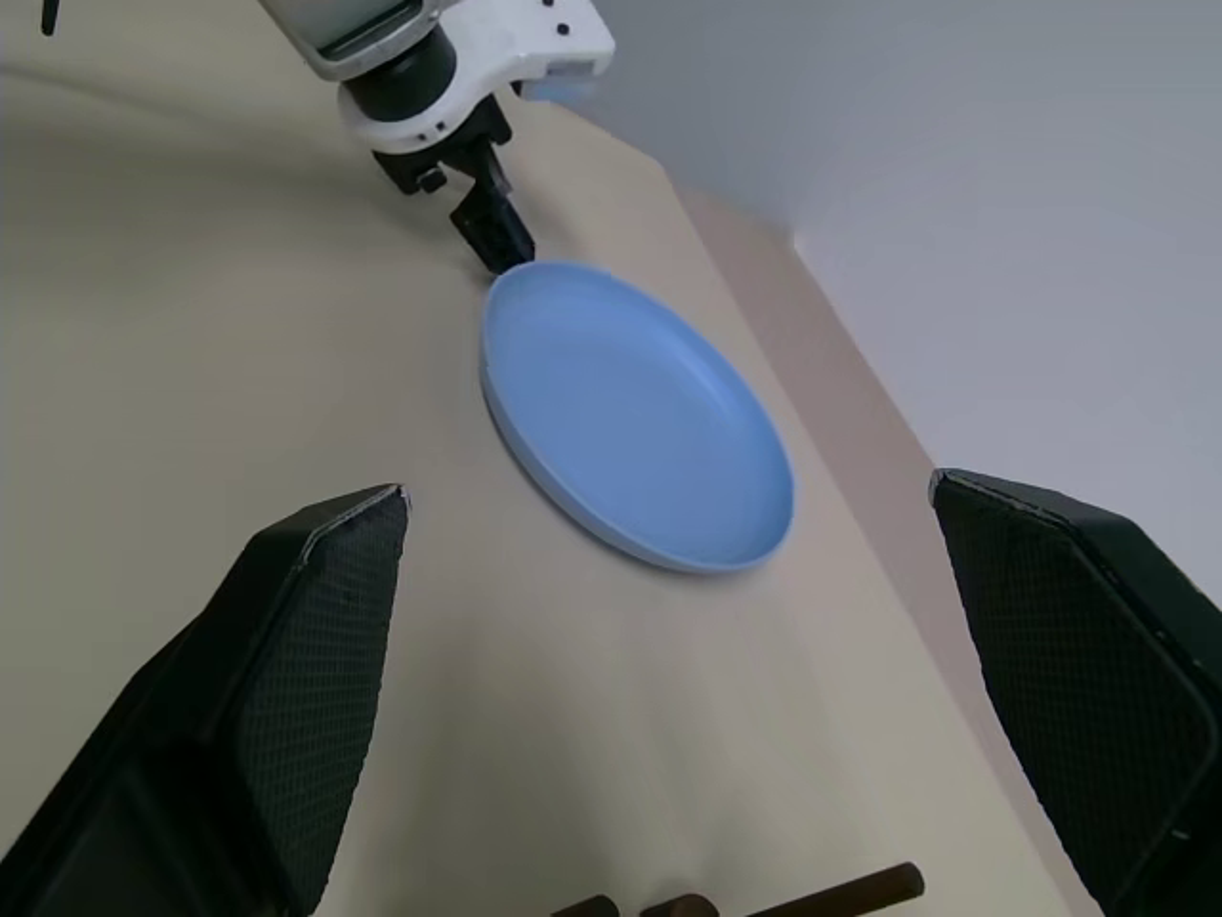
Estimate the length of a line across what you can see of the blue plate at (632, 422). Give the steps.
Actual size ≈ 19.1 cm
Edge pixels: (494, 284), (767, 557)
Size in the image = √((767 - 494)² + (557 - 284)²) = 386 px
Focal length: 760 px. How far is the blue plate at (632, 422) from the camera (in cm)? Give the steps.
Depth = focal length × actual size / size in the image = 760 × 19.1 / 386 = 37.6 cm
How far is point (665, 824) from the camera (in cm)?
25.8
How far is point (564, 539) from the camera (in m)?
0.32
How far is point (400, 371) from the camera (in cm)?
31.8
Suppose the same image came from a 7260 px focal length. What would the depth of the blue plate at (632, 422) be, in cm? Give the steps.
Depth = focal length × actual size / size in the image = 7260 × 19.1 / 386 = 359.2 cm
